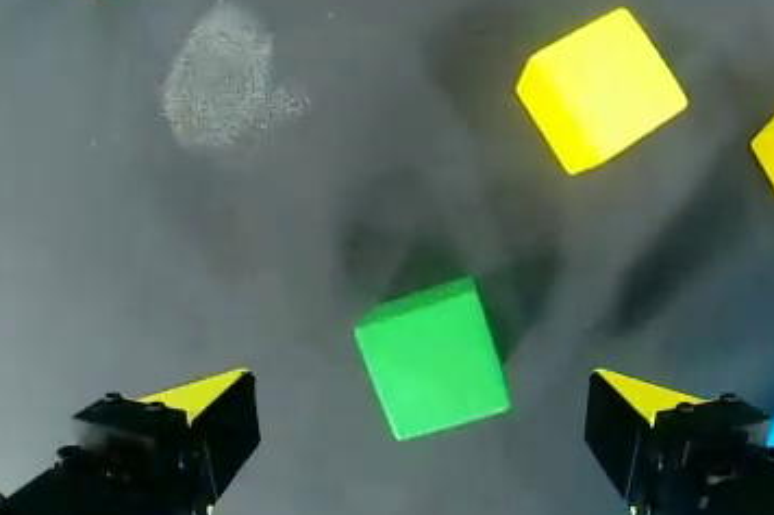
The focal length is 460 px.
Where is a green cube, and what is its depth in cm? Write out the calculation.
Pixel: (431, 361)
Edge pixels: (371, 380), (492, 342)
Size in pixels = sqrt((492 - 371)**2 + (380 - 342)**2) = 127 px
Physical size ~ 2.8 cm
Distance = focal length * physical size / size in pixels = 460 * 2.8 / 127 = 10.1 cm
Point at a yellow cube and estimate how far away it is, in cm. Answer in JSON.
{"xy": [601, 90], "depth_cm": 9.5}
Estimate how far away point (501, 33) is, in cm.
12.6
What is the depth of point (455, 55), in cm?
12.7
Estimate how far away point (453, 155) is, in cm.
12.7
